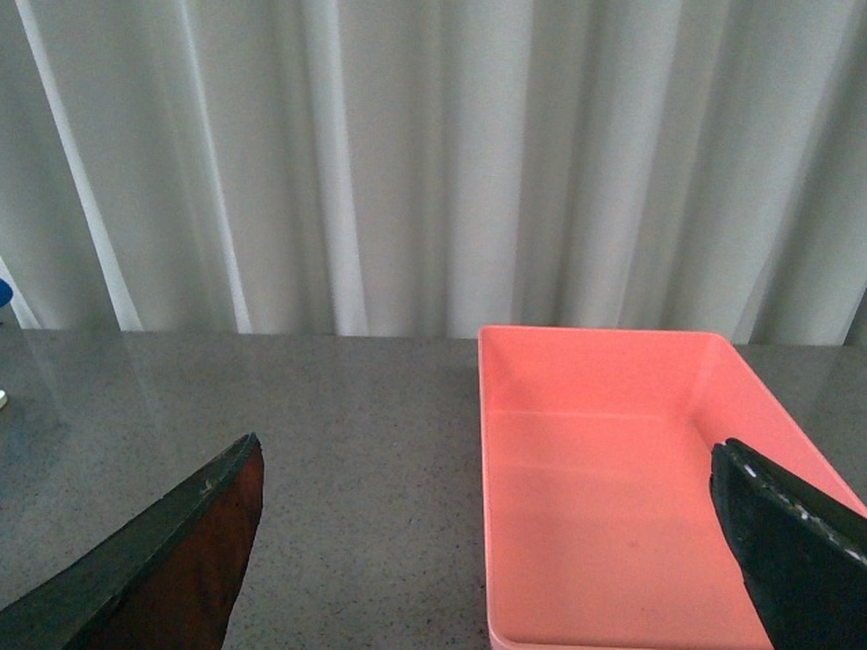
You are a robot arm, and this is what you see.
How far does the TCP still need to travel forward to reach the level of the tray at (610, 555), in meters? 0.206 m
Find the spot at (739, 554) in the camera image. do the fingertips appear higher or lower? higher
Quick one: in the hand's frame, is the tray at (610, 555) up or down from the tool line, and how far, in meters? 0.300 m down
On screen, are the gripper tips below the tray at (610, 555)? no
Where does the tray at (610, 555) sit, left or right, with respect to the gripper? right
